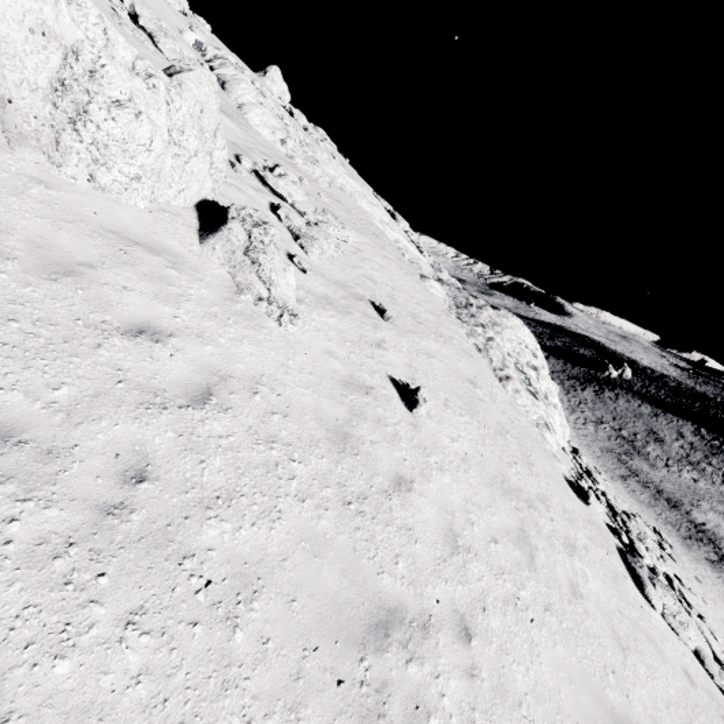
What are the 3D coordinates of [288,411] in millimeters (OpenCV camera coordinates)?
(-1042, 676, 6310)

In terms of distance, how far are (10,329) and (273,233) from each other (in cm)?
530

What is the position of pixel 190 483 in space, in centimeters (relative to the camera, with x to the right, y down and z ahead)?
(-170, 119, 446)

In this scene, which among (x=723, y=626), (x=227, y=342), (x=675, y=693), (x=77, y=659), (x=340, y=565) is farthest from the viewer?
(x=723, y=626)

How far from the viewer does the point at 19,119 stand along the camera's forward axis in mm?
6247

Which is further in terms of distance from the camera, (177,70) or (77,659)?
(177,70)

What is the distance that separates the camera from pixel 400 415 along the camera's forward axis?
338 inches

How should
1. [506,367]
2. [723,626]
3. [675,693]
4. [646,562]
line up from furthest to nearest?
[723,626] > [506,367] > [646,562] > [675,693]

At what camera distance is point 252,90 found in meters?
18.9

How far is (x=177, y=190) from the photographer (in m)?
8.29

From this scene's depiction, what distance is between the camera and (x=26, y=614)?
301 cm

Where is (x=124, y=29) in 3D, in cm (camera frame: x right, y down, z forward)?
(-791, -1114, 1402)

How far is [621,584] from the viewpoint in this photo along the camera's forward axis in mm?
10694

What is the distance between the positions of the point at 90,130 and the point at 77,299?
2.98 meters

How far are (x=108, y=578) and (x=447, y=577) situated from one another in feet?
13.8

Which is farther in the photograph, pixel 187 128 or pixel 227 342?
pixel 187 128

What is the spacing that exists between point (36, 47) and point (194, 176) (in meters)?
3.02

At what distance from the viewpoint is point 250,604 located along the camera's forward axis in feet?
13.1

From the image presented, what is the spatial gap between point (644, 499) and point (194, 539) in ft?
156

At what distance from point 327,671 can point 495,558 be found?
403cm

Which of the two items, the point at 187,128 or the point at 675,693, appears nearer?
the point at 187,128

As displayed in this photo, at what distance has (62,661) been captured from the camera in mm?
2960

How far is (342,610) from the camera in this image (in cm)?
457
